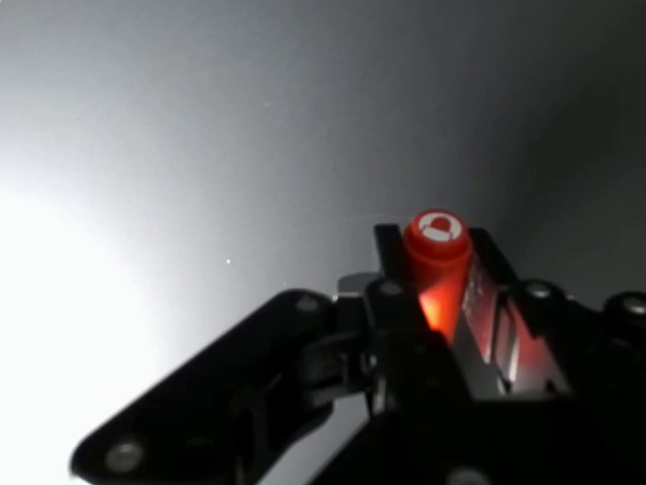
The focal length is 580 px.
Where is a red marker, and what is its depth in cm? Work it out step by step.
Location: (437, 240)
Edge pixels: (430, 210), (456, 324)
Size in pixels = √((456 − 430)² + (324 − 210)²) = 117 px
Real size ≈ 3.2 cm
Distance = focal length × real size ÷ size in pixels = 580 × 3.2 ÷ 117 = 15.9 cm
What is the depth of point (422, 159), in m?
0.20
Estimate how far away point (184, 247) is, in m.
0.22
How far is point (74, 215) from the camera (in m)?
0.22
